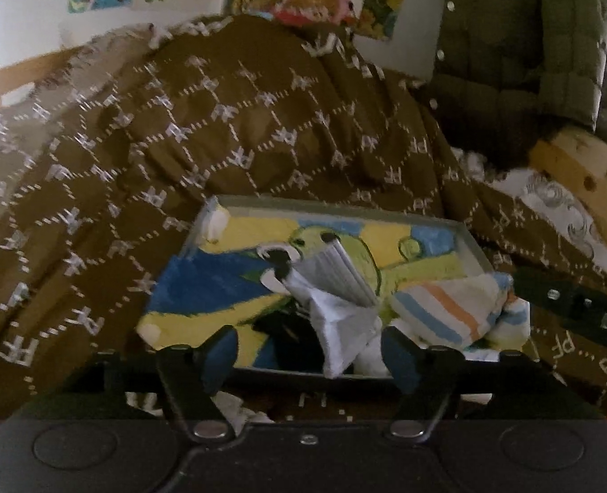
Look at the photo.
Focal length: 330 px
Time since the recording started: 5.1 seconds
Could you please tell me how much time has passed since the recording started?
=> The recording started 5.1 seconds ago.
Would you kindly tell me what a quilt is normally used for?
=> A quilt is normally used to keep a person warm in bed.
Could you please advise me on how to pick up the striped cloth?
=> Pinch a raised fold gently.
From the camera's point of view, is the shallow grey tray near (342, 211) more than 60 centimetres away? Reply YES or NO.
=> NO
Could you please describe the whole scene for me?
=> A shallow tray with a colourful cartoon-style picture sits on a rumpled brown cover with a white pattern, and several pieces of cloth lie in it. Dark gripper parts show along the bottom edge. Behind the cover there are pictures on a pale wall and a dark padded garment at the upper right.
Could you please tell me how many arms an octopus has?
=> Eight arms.
